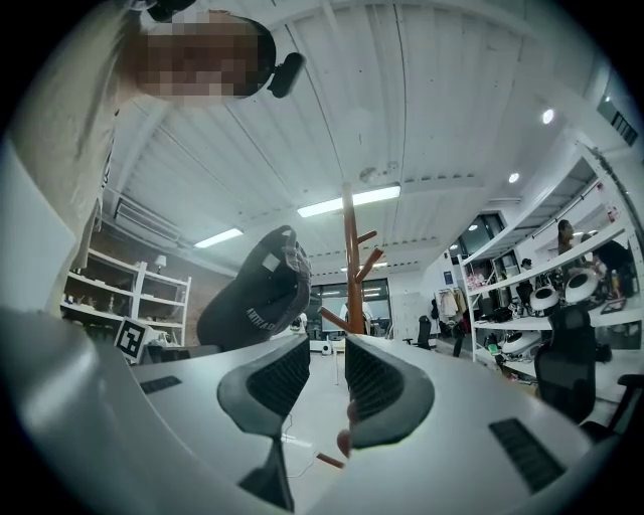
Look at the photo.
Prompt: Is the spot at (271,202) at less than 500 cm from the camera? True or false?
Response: true

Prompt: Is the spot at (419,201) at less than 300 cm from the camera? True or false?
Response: true

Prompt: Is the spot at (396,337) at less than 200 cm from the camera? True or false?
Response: false

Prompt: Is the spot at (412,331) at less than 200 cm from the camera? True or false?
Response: false

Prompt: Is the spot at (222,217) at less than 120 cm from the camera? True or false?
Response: false

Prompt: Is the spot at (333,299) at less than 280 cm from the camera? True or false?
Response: false

